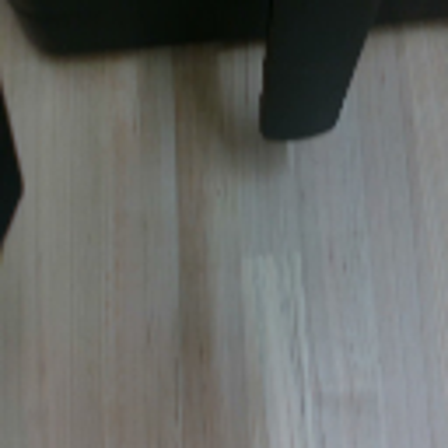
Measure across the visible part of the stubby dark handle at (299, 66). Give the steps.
Actual span ≈ 3.5 cm
Endpoints: (264, 62), (350, 73)
Apparent span = sqrt((350 - 264)^2 + (73 - 62)^2) = 87 px
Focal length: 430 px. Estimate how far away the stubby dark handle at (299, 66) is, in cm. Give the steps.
Distance from the camera = focal length * actual span / apparent span = 430 * 3.5 / 87 = 17.3 cm
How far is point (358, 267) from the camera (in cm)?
23.0
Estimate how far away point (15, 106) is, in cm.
24.9
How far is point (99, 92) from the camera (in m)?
0.249
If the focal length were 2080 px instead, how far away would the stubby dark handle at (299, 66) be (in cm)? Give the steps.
Distance from the camera = focal length * actual span / apparent span = 2080 * 3.5 / 87 = 83.7 cm
